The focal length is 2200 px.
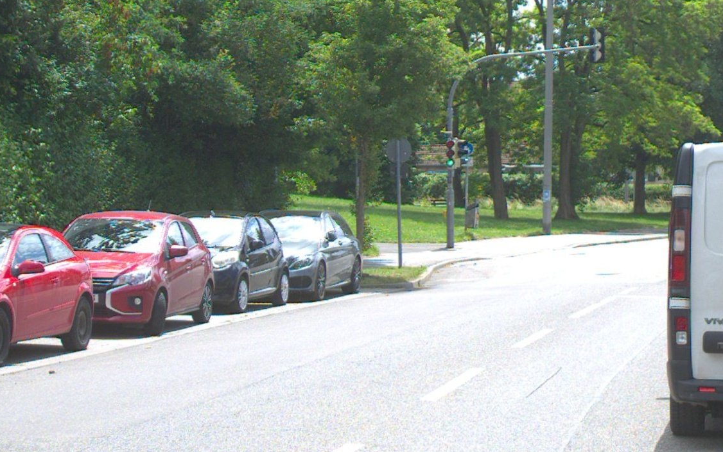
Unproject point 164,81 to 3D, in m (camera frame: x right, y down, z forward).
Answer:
(-3.39, -2.48, 37.82)

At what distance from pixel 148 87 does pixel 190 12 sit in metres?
4.49

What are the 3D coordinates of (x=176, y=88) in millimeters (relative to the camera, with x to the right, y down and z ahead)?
(-3326, -2459, 39521)

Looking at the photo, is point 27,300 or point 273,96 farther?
point 273,96

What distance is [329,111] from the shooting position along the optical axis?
46100 millimetres

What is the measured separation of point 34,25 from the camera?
3581 cm

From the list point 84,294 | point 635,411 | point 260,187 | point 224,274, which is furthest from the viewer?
point 260,187

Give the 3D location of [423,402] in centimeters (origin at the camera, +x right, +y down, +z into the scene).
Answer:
(46, 131, 1636)

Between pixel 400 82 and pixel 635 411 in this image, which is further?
pixel 400 82

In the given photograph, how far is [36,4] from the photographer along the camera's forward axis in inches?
1412

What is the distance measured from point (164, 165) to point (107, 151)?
3351mm

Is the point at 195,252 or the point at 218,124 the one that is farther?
the point at 218,124

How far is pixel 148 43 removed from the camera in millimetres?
40079

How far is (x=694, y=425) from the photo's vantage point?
1401 centimetres

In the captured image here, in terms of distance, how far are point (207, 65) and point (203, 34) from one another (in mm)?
2391

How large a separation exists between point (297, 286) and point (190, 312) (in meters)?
6.38

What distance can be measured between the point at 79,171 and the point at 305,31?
7829 millimetres

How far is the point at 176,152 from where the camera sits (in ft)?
135

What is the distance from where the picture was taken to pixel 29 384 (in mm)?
19459

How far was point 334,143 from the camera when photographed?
152 ft

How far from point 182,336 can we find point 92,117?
35.8 feet

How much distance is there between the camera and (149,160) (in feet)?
130

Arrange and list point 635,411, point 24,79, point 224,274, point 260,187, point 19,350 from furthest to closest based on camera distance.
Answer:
1. point 260,187
2. point 24,79
3. point 224,274
4. point 19,350
5. point 635,411
